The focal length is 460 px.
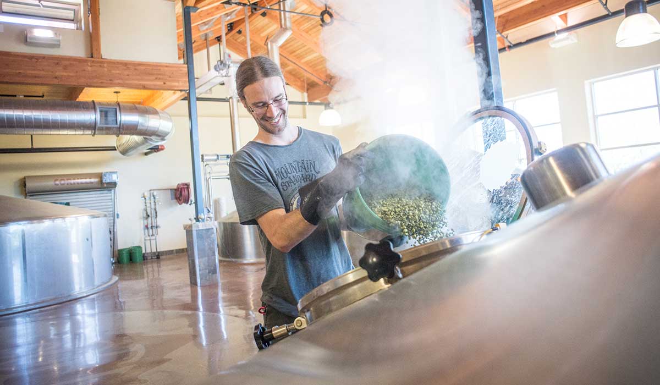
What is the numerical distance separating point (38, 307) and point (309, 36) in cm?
610

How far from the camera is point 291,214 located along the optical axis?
1.26m

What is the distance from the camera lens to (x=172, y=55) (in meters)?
6.88

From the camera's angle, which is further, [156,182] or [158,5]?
[156,182]

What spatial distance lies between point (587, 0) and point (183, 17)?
5741 mm

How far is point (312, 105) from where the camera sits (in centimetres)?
1230

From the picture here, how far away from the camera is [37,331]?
4.41m

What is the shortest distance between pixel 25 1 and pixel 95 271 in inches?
142

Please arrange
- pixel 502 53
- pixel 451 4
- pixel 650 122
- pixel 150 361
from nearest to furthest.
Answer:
pixel 451 4 < pixel 150 361 < pixel 650 122 < pixel 502 53

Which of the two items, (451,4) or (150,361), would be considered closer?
(451,4)

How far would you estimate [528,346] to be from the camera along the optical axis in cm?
49

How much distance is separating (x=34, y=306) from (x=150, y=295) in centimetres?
140

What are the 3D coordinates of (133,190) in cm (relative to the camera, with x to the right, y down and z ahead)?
(-431, -4, 1015)

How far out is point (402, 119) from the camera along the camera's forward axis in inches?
78.3

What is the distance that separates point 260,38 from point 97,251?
573 cm

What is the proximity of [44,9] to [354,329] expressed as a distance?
6881 mm

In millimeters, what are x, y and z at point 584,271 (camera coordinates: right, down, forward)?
(269, 84, 490)

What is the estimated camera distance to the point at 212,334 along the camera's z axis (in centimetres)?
378

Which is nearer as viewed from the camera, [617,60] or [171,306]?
[171,306]

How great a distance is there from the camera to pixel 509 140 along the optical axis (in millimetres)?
1471

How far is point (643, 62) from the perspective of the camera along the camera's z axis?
7.27 m

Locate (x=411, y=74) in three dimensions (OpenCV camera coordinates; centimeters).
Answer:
(39, -57, 224)

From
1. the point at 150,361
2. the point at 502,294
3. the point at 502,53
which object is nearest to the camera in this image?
the point at 502,294
